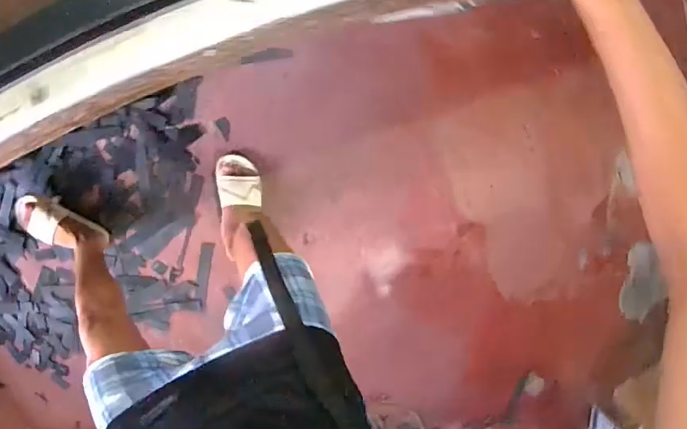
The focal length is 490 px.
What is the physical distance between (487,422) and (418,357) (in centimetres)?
44.5

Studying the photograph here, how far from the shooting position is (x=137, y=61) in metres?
0.342

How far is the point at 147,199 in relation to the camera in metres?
1.134

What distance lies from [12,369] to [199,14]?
1317 mm

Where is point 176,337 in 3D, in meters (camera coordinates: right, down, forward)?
(-0.429, 0.322, 1.199)

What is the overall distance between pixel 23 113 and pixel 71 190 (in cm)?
84.5

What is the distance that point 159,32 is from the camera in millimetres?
333

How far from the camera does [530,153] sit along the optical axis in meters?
1.374

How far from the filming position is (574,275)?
152.2 centimetres

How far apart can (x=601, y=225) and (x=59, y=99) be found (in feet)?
5.328

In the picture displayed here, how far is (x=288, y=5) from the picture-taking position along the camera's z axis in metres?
0.356

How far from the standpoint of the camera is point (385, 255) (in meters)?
1.345

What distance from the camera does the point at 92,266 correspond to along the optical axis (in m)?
0.954

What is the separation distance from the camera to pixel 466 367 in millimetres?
1508

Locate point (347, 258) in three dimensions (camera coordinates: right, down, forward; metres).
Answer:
(0.012, 0.117, 1.332)

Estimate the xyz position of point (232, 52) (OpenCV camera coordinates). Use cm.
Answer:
(-25.1, -38.9, 110.8)
